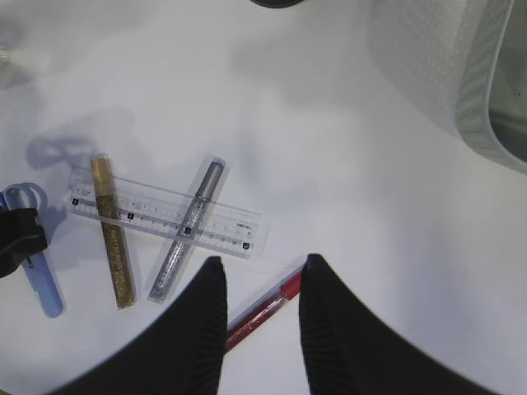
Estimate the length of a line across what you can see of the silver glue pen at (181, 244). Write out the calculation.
Actual size ≈ 13.4 cm
Edges: (156, 301), (219, 159)
Size in the image = sqrt((219 - 156)^2 + (301 - 159)^2) = 155 px
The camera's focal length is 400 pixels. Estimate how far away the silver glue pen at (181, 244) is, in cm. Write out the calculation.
Depth = focal length * actual size / size in the image = 400 * 13.4 / 155 = 34.6 cm
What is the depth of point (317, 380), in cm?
9.5
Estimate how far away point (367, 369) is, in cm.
6.5
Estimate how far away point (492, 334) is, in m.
0.322
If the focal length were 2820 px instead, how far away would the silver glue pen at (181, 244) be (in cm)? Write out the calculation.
Depth = focal length * actual size / size in the image = 2820 * 13.4 / 155 = 243.8 cm
